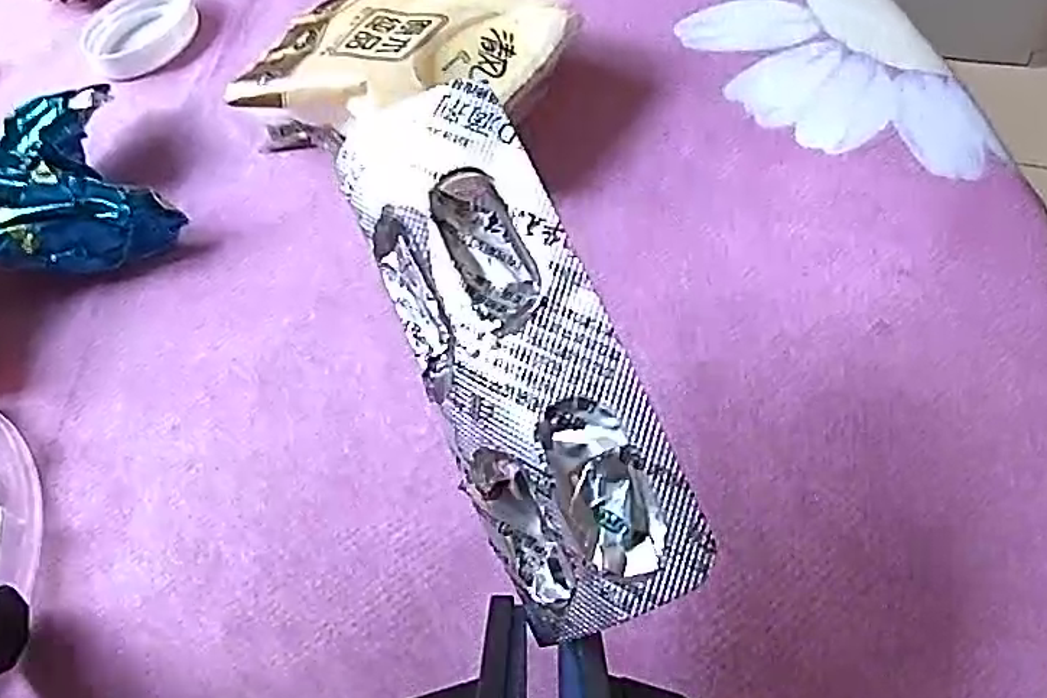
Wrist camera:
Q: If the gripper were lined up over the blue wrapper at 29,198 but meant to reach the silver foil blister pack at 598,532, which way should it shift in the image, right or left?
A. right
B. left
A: A.
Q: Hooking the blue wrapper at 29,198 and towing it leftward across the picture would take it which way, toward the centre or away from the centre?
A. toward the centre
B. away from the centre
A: B.
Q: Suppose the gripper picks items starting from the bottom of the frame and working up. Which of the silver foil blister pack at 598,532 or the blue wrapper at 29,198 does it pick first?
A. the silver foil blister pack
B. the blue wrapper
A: A.
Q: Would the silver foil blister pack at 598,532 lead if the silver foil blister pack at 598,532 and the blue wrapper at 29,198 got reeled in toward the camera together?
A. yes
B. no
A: A.
